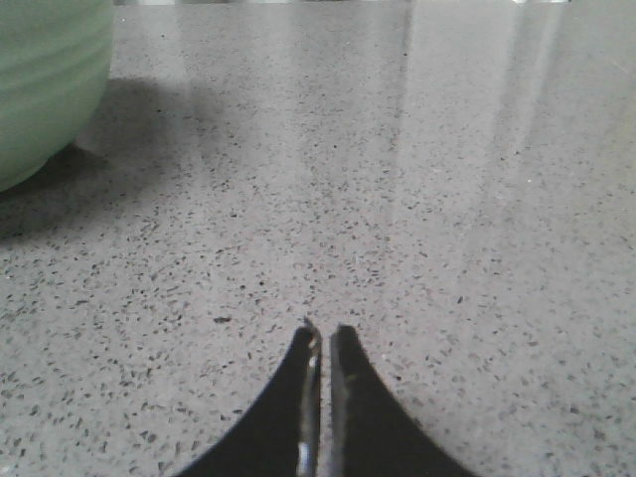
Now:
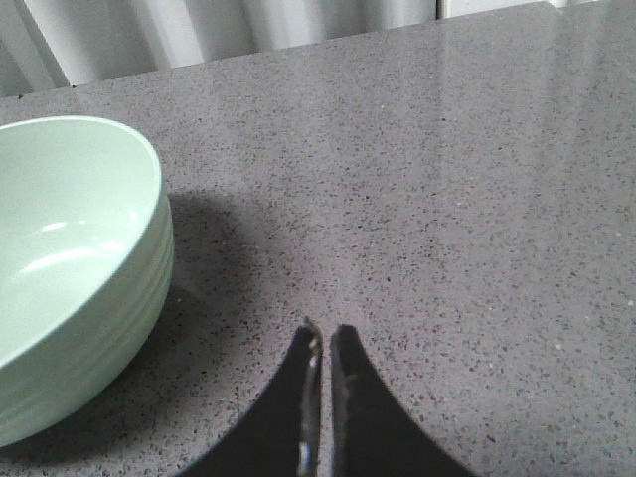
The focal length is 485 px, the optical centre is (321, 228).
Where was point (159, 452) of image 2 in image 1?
[56, 248]
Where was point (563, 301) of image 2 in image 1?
[506, 169]
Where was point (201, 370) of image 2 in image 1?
[120, 193]
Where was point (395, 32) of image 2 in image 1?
[367, 3]
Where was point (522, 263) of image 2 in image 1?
[469, 144]
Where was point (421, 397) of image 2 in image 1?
[355, 223]
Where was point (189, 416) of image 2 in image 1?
[98, 224]
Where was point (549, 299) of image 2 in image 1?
[492, 167]
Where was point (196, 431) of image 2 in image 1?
[103, 235]
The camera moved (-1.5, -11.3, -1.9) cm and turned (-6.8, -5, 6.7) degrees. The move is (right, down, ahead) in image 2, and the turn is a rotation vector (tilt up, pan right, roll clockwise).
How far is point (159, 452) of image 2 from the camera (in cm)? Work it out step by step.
Same point in image 1: (56, 248)
Lens distortion: small
Without the rotation = (56, 248) rotated by (6.8, 5, -6.7) degrees = (109, 218)
Disparity in y = 218 − 452 = -234 px
Pixels from centre = 218 − 228 = -10 px
Depth = (focal length × move down − pixels from centre × move ahead) ÷ disparity = (485 × (-11.3) − (-10) × (-1.9)) ÷ (-234) = (-5480.5 − 19) ÷ (-234) = -5499.5 ÷ (-234) = 23.5 cm
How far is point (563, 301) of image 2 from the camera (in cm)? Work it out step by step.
Same point in image 1: (506, 169)
Lens distortion: small
Without the rotation = (506, 169) rotated by (6.8, 5, -6.7) degrees = (549, 81)
Disparity in y = 81 − 301 = -220 px
Pixels from centre = 81 − 228 = -147 px
Depth = (focal length × move down − pixels from centre × move ahead) ÷ disparity = (485 × (-11.3) − (-147) × (-1.9)) ÷ (-220) = (-5480.5 − 279.3) ÷ (-220) = -5759.8 ÷ (-220) = 26.2 cm
